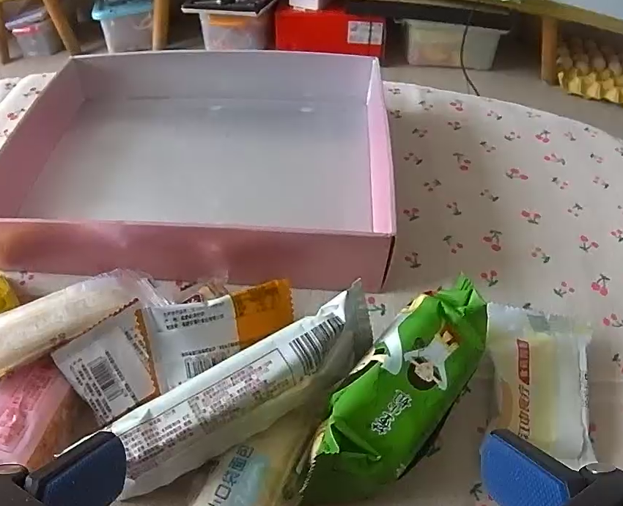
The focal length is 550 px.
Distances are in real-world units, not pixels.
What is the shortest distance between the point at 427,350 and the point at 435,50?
1014 millimetres

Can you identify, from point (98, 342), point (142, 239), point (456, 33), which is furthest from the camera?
point (456, 33)

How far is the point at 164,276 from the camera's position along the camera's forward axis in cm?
30.5

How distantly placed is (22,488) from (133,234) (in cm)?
21.0

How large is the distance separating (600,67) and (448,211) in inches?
41.20

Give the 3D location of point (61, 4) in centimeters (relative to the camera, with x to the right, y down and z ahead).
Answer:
(-57.4, -59.1, 109.0)

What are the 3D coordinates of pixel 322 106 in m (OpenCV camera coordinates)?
(0.009, -0.117, 0.427)

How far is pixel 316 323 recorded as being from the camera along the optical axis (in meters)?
0.225

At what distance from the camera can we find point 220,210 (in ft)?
1.127

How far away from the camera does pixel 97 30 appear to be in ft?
3.917

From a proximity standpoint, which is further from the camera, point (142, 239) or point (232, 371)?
point (142, 239)

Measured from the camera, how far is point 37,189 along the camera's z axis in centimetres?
35.4

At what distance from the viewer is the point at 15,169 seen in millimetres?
333

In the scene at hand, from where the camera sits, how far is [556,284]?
310mm

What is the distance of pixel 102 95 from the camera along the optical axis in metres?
0.428

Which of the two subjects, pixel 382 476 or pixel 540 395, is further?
pixel 540 395

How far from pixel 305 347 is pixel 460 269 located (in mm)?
136

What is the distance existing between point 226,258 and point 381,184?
0.103 m

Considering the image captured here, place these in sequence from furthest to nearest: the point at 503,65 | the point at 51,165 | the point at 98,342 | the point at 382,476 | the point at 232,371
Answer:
the point at 503,65, the point at 51,165, the point at 98,342, the point at 232,371, the point at 382,476

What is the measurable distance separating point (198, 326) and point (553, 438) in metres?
0.172

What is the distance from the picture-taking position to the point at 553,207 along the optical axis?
1.180 feet

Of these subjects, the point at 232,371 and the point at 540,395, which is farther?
the point at 540,395

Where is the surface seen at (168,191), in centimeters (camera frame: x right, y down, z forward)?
(-9.4, -4.2, 35.5)
